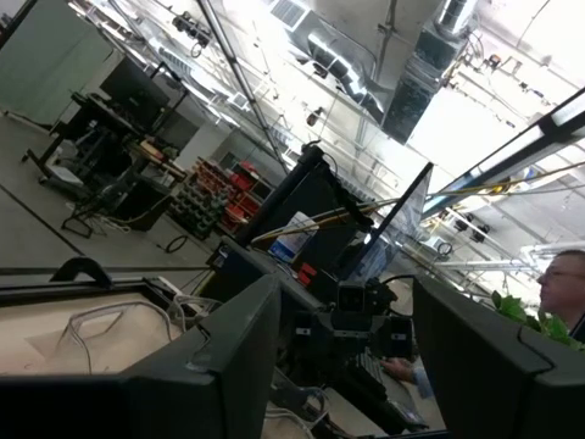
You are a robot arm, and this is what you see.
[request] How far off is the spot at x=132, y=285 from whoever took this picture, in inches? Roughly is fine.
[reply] 24
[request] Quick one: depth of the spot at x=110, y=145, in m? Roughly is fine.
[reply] 3.46
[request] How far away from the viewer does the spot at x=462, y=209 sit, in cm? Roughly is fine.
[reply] 417
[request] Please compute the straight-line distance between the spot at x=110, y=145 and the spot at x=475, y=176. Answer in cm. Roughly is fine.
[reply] 324
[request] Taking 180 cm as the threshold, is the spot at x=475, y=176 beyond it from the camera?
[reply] yes
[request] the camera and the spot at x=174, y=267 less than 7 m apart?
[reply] yes
